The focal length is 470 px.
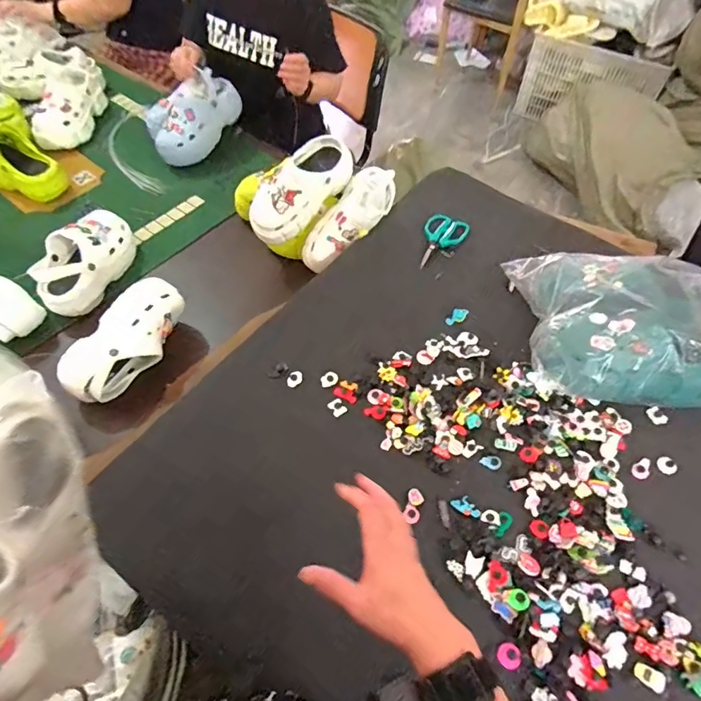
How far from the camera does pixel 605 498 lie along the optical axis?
25.54 inches

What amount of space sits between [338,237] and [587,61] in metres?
2.007

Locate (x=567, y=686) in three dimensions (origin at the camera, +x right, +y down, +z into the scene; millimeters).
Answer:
(245, 379, 520)

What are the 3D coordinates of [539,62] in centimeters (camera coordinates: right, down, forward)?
(92.5, -141.1, 230.9)

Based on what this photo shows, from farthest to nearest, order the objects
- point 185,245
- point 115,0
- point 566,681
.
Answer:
point 115,0
point 185,245
point 566,681

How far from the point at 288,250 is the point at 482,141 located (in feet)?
5.896

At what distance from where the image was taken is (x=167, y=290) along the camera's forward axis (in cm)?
85.2

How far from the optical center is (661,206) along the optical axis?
1.853 m

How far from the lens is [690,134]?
1908 millimetres

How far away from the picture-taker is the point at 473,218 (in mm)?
953

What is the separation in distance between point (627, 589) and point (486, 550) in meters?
0.179

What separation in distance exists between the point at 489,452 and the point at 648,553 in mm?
235

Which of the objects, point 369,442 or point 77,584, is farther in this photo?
point 369,442

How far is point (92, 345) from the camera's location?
792mm

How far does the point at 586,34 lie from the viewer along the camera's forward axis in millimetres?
2130

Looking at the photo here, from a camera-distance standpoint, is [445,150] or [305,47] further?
[445,150]

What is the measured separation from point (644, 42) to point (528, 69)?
19.64 inches

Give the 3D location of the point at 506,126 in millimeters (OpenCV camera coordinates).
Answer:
(798, -1142, 2402)

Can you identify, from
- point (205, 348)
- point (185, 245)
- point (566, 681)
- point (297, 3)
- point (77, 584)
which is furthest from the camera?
point (297, 3)

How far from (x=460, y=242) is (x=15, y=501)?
812 mm

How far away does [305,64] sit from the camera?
1.114 m

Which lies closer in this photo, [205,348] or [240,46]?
[205,348]

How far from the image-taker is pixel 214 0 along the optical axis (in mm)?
1271
